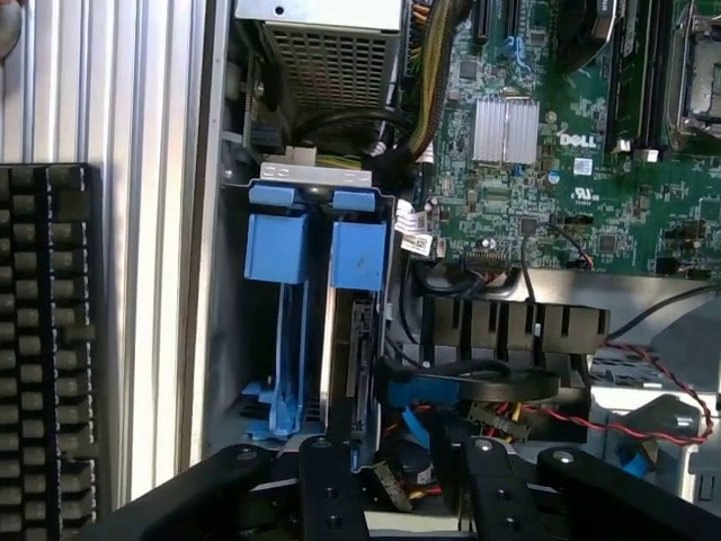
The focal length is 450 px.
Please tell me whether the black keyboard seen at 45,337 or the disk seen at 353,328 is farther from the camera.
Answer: The black keyboard
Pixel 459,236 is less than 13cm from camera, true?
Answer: No
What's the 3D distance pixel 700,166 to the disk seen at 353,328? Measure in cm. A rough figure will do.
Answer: 30cm
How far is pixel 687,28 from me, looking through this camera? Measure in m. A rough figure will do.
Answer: 0.31m
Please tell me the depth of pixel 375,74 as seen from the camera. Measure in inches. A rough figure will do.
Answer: 8in
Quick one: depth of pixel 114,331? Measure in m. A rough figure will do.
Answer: 0.34m
